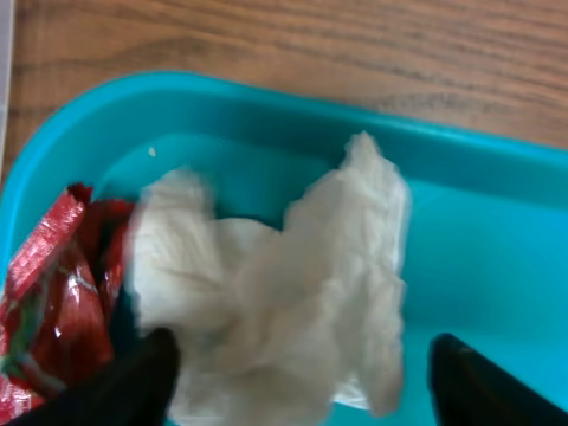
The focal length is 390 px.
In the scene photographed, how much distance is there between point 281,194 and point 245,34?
51mm

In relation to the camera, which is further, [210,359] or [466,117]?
[466,117]

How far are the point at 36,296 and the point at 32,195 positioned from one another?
0.04 metres

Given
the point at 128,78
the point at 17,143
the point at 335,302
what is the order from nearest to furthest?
the point at 335,302, the point at 128,78, the point at 17,143

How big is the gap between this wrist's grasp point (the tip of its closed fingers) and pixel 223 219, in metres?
0.04

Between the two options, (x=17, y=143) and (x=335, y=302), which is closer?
(x=335, y=302)

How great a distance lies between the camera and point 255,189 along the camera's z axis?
119mm

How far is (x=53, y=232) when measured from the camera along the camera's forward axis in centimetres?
9.5

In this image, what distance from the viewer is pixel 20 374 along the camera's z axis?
0.09m

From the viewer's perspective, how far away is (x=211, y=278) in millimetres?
93

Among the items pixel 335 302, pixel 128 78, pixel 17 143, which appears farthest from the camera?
pixel 17 143

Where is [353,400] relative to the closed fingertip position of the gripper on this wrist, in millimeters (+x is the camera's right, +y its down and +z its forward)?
(13, 13, 0)

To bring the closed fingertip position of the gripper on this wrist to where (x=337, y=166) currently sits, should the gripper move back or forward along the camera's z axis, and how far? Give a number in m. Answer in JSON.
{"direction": "forward", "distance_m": 0.021}

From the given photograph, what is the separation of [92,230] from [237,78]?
0.201 feet

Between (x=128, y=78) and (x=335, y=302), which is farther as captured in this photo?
(x=128, y=78)

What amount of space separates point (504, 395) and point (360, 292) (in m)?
0.04

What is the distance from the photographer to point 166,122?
0.12 m

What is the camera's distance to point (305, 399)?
8.8cm

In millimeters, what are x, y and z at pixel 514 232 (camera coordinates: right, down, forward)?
(70, 6, 113)

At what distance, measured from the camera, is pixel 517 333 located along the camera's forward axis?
115mm

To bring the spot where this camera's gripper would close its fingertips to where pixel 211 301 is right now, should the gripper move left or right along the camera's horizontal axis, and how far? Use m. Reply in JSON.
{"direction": "left", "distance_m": 0.021}

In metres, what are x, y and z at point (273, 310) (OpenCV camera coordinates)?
(-0.002, 0.023, 0.091)

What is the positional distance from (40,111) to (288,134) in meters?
0.08

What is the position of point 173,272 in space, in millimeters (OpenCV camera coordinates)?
(-25, 14, 90)

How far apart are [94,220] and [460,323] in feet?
0.36

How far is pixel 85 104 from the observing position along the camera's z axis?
0.357ft

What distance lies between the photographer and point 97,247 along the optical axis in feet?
0.33
